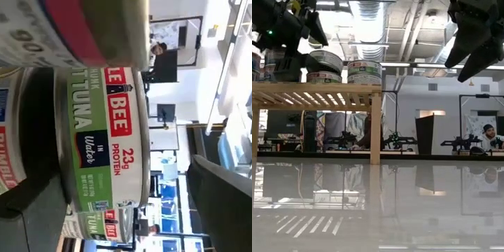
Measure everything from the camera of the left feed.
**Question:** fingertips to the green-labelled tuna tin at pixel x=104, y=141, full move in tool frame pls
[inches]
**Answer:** Left by 0.4 inches, up by 0.8 inches, back by 0.6 inches

